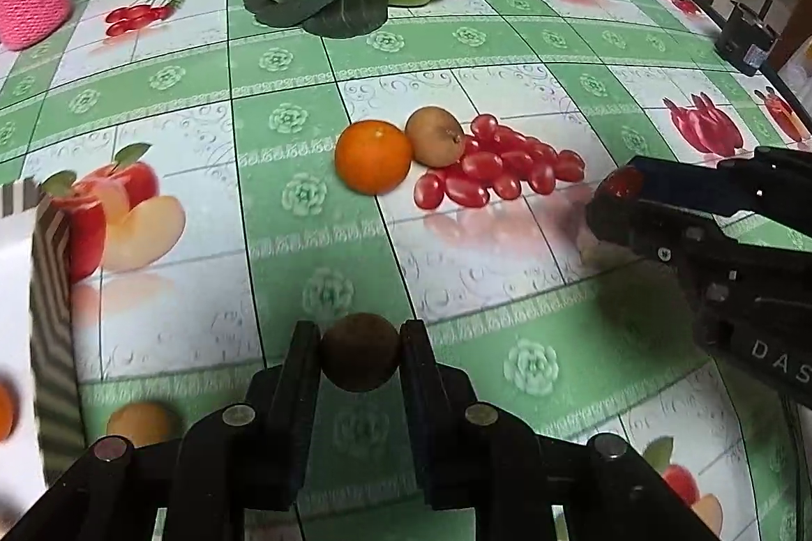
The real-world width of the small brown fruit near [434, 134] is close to 0.023 m.
